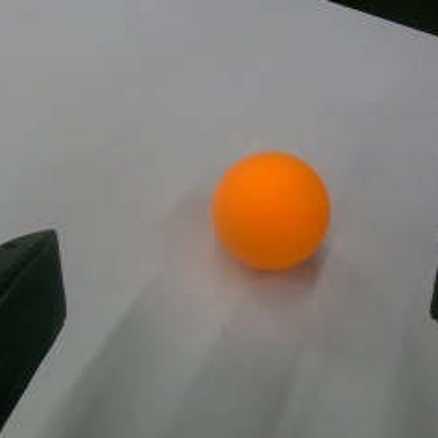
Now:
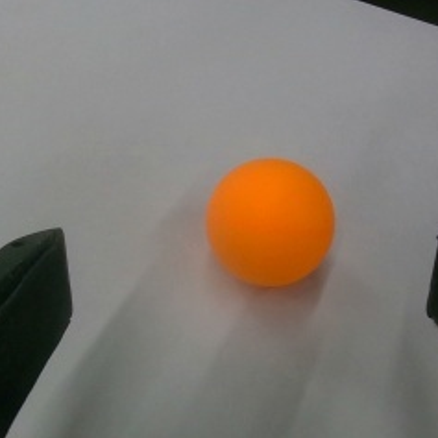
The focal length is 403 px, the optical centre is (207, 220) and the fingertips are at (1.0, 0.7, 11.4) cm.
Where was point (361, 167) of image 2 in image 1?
[356, 164]
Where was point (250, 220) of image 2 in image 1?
[252, 208]
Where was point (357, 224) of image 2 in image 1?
[353, 216]
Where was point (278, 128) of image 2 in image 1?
[277, 128]
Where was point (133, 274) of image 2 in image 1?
[140, 267]
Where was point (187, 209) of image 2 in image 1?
[193, 203]
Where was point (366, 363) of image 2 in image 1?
[363, 344]
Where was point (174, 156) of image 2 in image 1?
[179, 155]
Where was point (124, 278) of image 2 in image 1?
[131, 271]
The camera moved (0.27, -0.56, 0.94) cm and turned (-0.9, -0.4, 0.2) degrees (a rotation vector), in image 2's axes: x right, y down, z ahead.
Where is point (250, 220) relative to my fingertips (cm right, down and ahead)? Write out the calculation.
Match in image 1: (252, 208)
Lens distortion: small
Corrected for the turn = (252, 208) rotated by (0.9, 0.4, -0.2) degrees = (255, 201)
Disparity in y = 201 - 220 = -19 px
Pixels from centre = 201 - 220 = -19 px
Depth = (focal length * move down - pixels from centre * move ahead) / disparity = (403 * (-0.56) - (-19) * 0.94) / (-19) = (-225.68 - (-17.86)) / (-19) = -207.82 / (-19) = 10.9 cm
Right of the camera = (x - centre x) * depth / focal length = (250 - 207) * 10.9 / 403 = 1.2 cm
Down from the camera = (y - centre y) * depth / focal length = (220 - 220) * 10.9 / 403 = 0.0 cm
From the fingertips = (right, down, depth) - fingertips = (1.2, 0.0, 10.9) - (1.0, 0.7, 11.4) = (0.2, -0.7, -0.5) cm
If I closed now, would that point be between the fingertips? yes
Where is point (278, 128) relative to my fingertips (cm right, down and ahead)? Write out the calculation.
Match in image 1: (277, 128)
Lens distortion: small
Corrected for the turn = (277, 128) rotated by (0.9, 0.4, -0.2) degrees = (280, 121)
Disparity in y = 121 - 128 = -7 px, too small to triangulate
Estimated depth ~ 19.2 cm
Right of the camera = (x - centre x) * depth / focal length = (278 - 207) * 19.2 / 403 = 3.4 cm
Down from the camera = (y - centre y) * depth / focal length = (128 - 220) * 19.2 / 403 = -4.4 cm
From the fingertips = (right, down, depth) - fingertips = (3.4, -4.4, 19.2) - (1.0, 0.7, 11.4) = (2.4, -5.1, 7.8) cm
If I closed now, would that point be between the fingertips? no
